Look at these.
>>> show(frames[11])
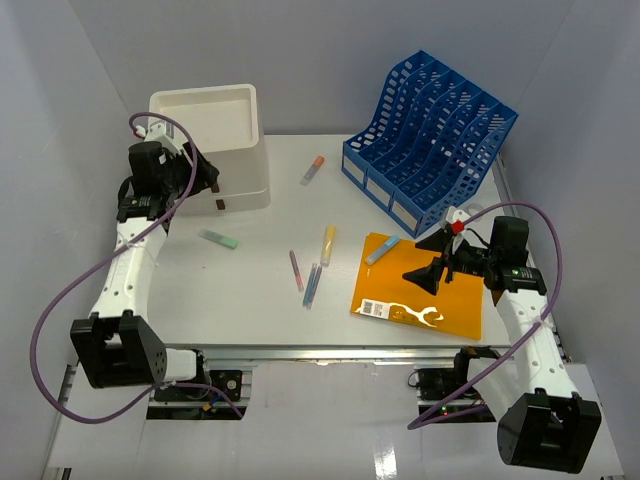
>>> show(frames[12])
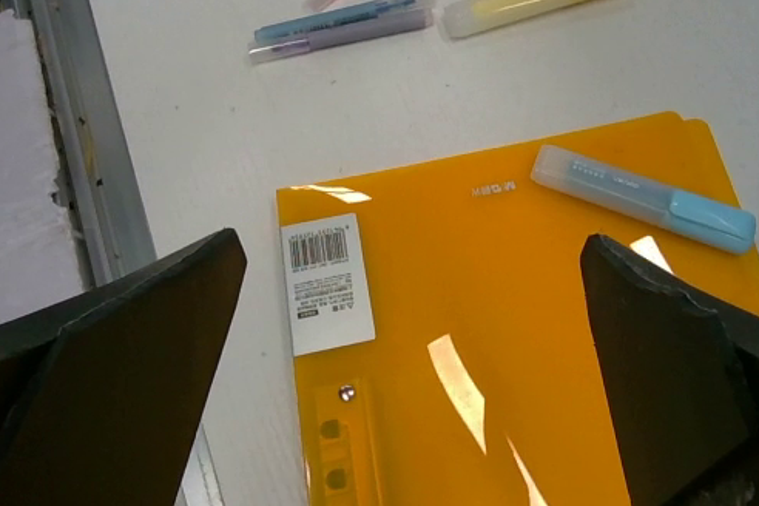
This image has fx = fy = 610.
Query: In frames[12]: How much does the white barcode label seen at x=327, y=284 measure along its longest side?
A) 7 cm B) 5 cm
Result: A)
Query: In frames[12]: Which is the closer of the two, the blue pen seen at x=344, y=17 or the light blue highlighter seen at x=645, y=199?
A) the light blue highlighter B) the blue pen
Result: A)
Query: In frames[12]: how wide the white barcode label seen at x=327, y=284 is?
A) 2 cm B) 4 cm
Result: B)
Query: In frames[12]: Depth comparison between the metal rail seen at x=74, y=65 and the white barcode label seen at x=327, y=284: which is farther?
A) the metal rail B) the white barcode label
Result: A)
